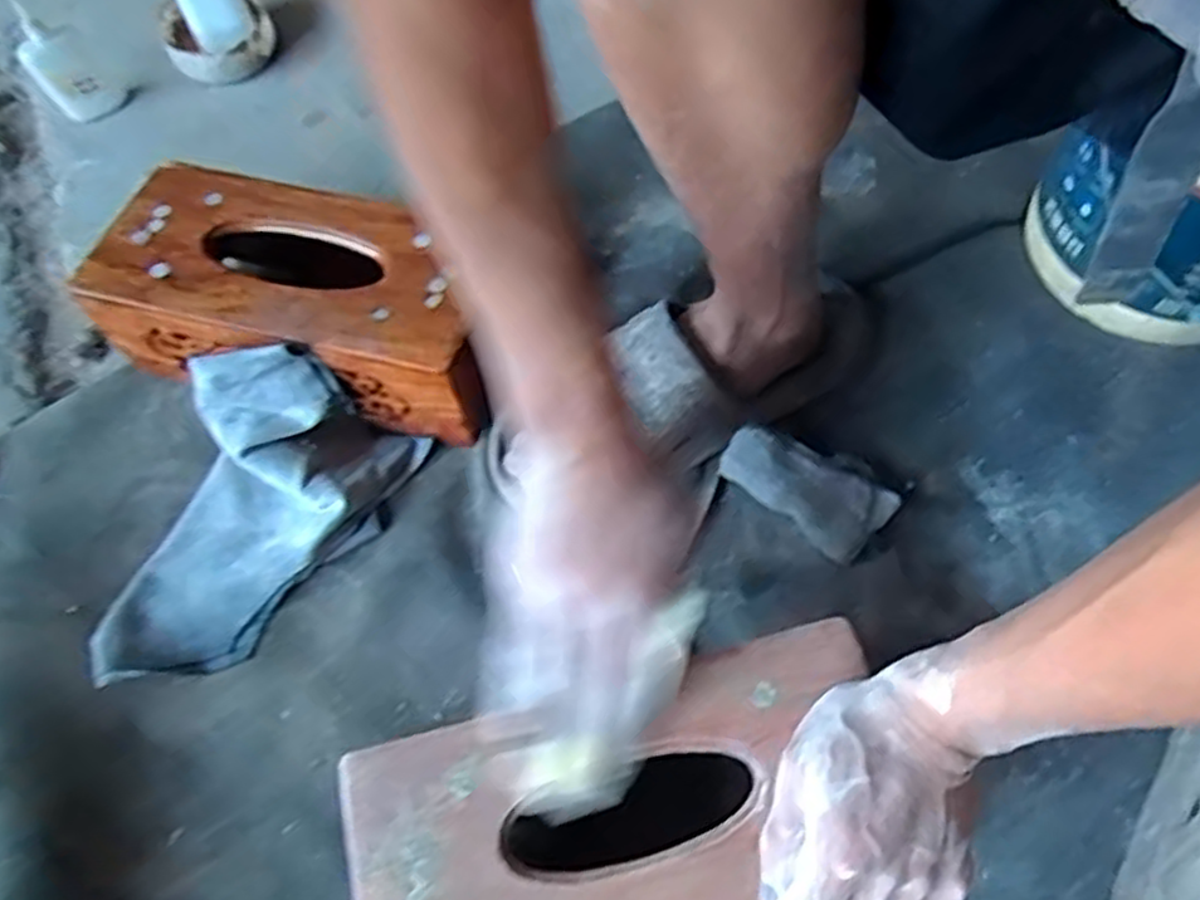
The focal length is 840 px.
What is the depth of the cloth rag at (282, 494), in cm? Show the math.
Edges: (317, 356), (99, 686)
Physical span ≈ 24.2 cm
Span in the image = √((317 - 99)² + (686 - 356)²) = 396 px
Depth = focal length × physical span / span in the image = 840 × 24.2 / 396 = 51.3 cm
